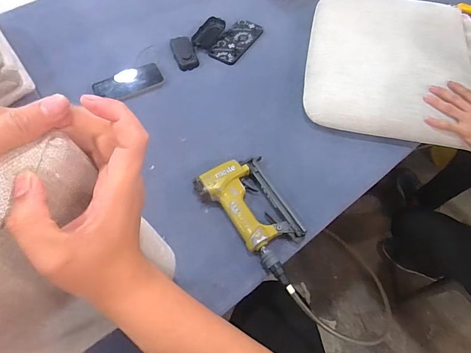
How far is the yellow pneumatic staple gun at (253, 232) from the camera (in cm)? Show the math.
Edge pixels: (194, 180), (288, 283)
Actual size across the line of sight ≈ 25.0 cm
Size in pixels = √((288 − 194)² + (283 − 180)²) = 139 px
Focal length ≈ 340 px
Distance = focal length × actual size / size in pixels = 340 × 25.0 / 139 = 61.2 cm
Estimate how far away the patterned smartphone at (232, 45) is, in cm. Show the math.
Edge pixels: (253, 23), (218, 60)
Actual size across the line of sight ≈ 13.5 cm
Size in pixels = √((253 − 218)² + (60 − 23)²) = 51 px
Distance = focal length × actual size / size in pixels = 340 × 13.5 / 51 = 90.0 cm
